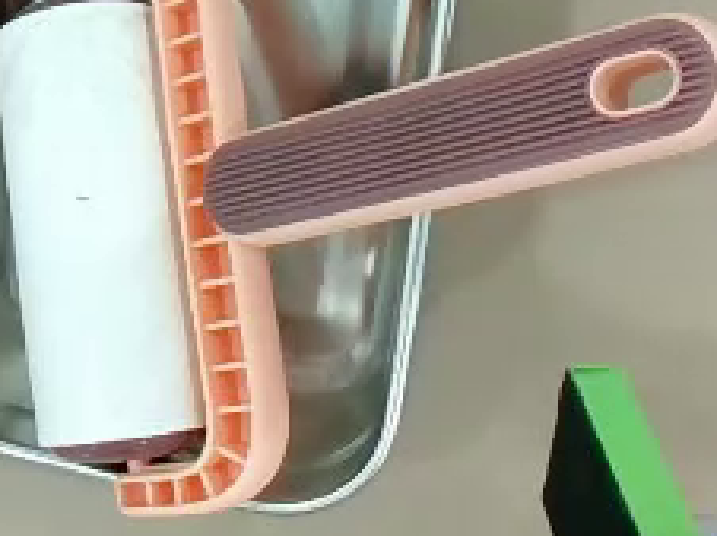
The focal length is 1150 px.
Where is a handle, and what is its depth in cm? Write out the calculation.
Pixel: (645, 90)
Edge pixels: (458, 73), (488, 199)
Size in pixels = sqrt((488 - 458)^2 + (199 - 73)^2) = 130 px
Real size: about 2.4 cm
Depth = focal length * real size / size in pixels = 1150 * 2.4 / 130 = 21.2 cm
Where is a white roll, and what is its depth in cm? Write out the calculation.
Pixel: (80, 112)
Edge pixels: (63, 4), (123, 457)
Size in pixels = sqrt((123 - 63)^2 + (457 - 4)^2) = 457 px
Real size: about 10.3 cm
Depth = focal length * real size / size in pixels = 1150 * 10.3 / 457 = 25.9 cm
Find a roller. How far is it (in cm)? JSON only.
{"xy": [144, 242], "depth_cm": 25.0}
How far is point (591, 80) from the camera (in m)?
0.195
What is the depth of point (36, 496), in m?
0.340
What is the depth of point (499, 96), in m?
0.206
